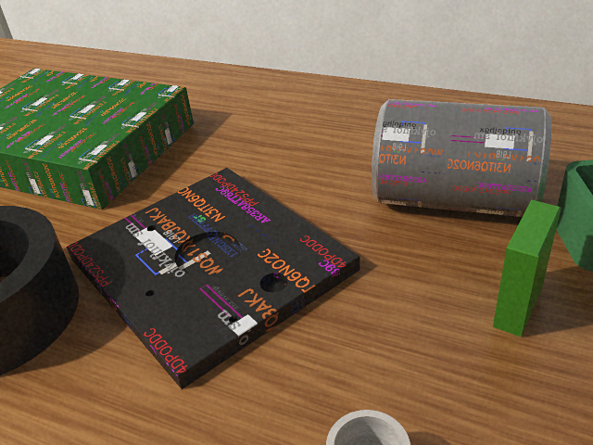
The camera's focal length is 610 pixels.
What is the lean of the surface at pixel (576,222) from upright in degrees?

~0 degrees

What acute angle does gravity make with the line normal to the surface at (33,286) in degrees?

~90 degrees

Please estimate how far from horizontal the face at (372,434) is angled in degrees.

~87 degrees

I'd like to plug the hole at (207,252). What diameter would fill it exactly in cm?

~4 cm

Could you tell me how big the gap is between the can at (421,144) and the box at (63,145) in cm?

~19 cm

